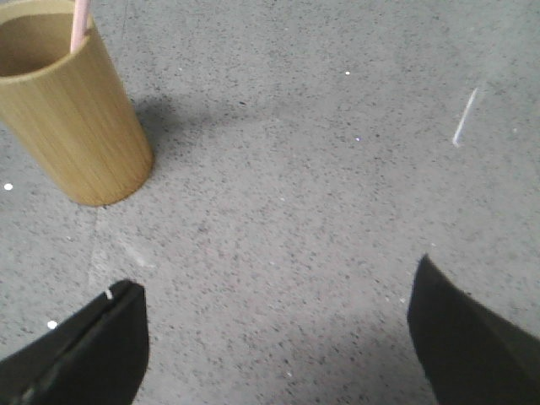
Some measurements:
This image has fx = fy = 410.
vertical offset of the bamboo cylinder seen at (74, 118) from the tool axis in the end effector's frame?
Up by 2.3 cm.

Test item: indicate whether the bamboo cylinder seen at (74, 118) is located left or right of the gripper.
Left.

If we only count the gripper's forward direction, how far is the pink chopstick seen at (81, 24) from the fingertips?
16.1 cm.

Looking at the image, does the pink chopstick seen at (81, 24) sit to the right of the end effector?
No.

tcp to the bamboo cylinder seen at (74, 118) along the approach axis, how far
16.1 cm.

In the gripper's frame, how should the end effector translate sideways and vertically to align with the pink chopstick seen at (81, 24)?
Left by 11.1 cm, up by 7.7 cm.

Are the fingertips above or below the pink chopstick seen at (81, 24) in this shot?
Below.

